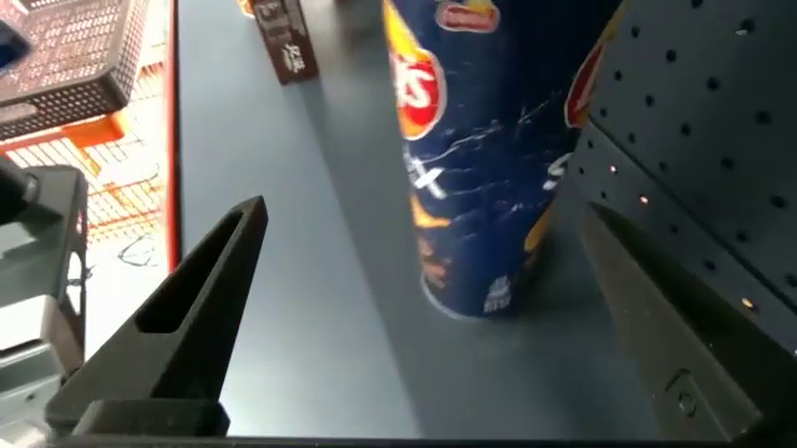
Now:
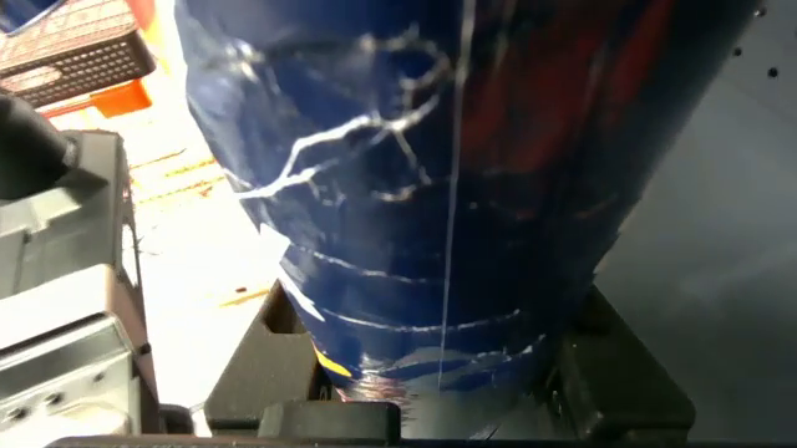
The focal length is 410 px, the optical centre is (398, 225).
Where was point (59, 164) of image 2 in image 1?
[19, 200]
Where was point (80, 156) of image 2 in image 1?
[39, 192]
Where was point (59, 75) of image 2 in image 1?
[35, 110]
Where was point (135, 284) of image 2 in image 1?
[77, 311]
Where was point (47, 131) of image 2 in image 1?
[8, 171]
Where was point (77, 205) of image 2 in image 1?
[32, 239]
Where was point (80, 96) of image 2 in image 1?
[55, 128]
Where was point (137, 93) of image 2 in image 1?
[109, 126]
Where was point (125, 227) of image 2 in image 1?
[73, 257]
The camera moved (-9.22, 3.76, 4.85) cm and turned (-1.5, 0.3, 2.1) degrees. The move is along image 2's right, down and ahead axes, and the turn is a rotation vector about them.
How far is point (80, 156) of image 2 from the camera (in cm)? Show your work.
In image 1: (39, 192)
Lens distortion: small
With the camera's turn undone = (39, 192) rotated by (1.5, -0.3, -2.1) degrees = (33, 194)
Disparity in x = 33 − 80 = -47 px
Pixels from centre = 33 − 398 = -365 px
Depth = (focal length × move right − pixels from centre × move ahead) / disparity = (410 × (-9.22) − (-365) × 4.85) / (-47) = (-3780.2 − (-1770.25)) / (-47) = -2009.95 / (-47) = 42.8 cm
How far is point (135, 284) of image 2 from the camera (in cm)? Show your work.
In image 1: (77, 311)
Lens distortion: small
With the camera's turn undone = (77, 311) rotated by (1.5, -0.3, -2.1) degrees = (78, 312)
Disparity in x = 78 − 135 = -57 px
Pixels from centre = 78 − 398 = -320 px
Depth = (focal length × move right − pixels from centre × move ahead) / disparity = (410 × (-9.22) − (-320) × 4.85) / (-57) = (-3780.2 − (-1552)) / (-57) = -2228.2 / (-57) = 39.1 cm
